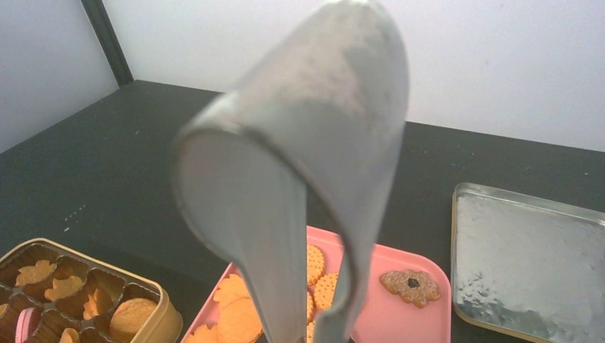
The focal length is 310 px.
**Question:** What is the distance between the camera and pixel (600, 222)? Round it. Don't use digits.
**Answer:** Fourteen inches.

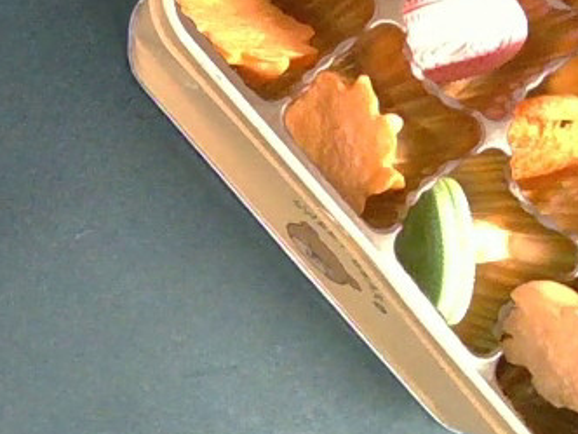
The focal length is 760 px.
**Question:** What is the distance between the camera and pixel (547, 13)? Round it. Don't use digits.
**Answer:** Nine inches.

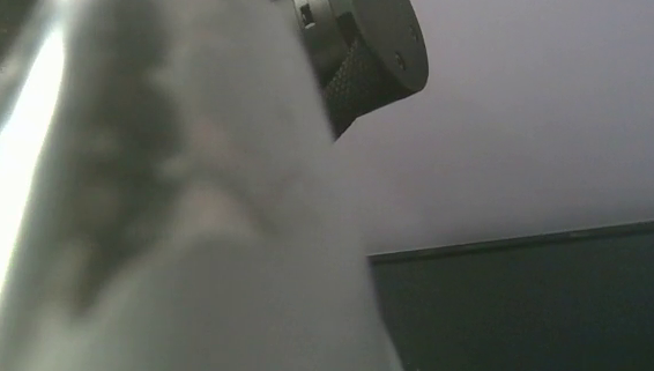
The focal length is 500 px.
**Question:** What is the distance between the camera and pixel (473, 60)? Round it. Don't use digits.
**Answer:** Twenty-three inches.

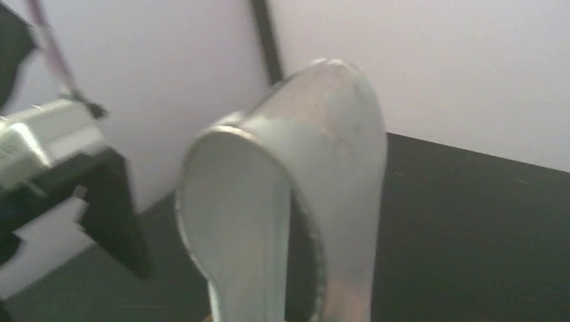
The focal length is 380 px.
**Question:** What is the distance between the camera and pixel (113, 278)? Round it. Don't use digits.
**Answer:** Twenty-two inches.

